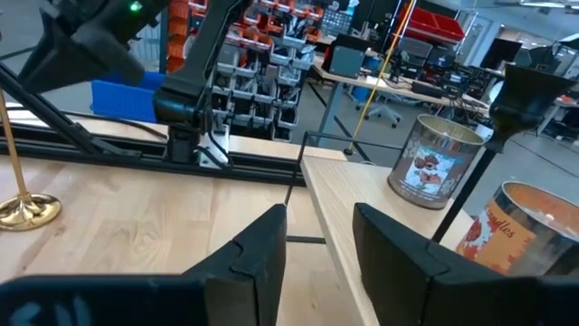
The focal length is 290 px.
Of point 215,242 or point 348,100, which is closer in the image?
point 215,242

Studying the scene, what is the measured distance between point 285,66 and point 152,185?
171.6 centimetres

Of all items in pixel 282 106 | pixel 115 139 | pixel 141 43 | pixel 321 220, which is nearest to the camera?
pixel 321 220

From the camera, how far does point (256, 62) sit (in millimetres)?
2023

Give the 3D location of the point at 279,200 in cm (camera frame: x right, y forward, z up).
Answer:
(-2.3, 52.8, -6.6)

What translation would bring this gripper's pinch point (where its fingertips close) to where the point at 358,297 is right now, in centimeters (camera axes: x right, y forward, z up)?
(3.7, 9.8, -7.7)

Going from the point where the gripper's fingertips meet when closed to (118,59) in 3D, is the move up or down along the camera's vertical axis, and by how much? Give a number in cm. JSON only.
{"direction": "up", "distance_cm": 12.2}

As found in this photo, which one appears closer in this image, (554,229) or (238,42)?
(554,229)

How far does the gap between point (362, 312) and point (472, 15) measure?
5400 mm

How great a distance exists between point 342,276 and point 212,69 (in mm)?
412

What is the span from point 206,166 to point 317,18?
1.76m

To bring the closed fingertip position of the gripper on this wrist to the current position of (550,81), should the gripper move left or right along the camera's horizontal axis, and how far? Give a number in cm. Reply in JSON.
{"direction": "right", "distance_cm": 11.4}

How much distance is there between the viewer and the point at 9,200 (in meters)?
0.38

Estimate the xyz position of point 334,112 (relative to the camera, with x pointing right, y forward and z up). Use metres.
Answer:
(0.382, 2.603, 0.460)

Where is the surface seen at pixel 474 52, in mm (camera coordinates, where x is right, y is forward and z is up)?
(2827, 4452, 1731)

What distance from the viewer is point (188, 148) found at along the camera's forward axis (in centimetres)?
51.3

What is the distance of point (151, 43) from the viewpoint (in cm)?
239.0

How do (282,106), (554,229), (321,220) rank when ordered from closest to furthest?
(554,229), (321,220), (282,106)

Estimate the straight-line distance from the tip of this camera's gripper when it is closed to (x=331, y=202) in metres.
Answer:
0.20

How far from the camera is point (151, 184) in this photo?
0.48 m

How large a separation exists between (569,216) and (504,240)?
0.231 ft

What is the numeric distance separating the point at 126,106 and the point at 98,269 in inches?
76.72

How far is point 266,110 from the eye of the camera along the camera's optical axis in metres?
2.20

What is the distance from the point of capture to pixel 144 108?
199.1cm

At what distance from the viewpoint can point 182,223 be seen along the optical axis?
425 millimetres

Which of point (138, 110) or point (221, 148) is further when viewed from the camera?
point (138, 110)

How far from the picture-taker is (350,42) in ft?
6.48
